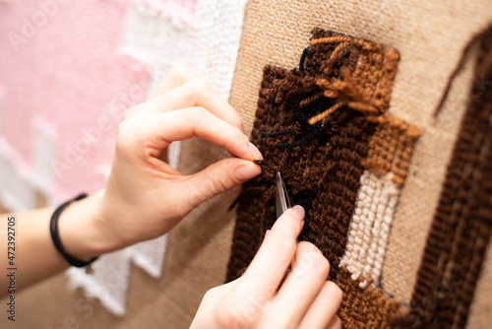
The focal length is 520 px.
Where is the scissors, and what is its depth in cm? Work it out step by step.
Location: (281, 196)
Endpoints: (278, 171), (282, 213)
Span in pixels = sqrt((282 - 278)^2 + (213 - 171)^2) = 42 px
Actual span ≈ 2.7 cm
Depth = focal length * actual span / span in pixels = 520 * 2.7 / 42 = 33.4 cm
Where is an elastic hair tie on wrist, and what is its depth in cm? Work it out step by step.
Location: (58, 240)
Endpoints: (58, 207), (86, 272)
Span in pixels = sqrt((86 - 58)^2 + (272 - 207)^2) = 71 px
Actual span ≈ 5.8 cm
Depth = focal length * actual span / span in pixels = 520 * 5.8 / 71 = 42.5 cm
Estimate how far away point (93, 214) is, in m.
0.41
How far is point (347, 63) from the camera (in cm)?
31.6
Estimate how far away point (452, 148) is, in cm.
28.4
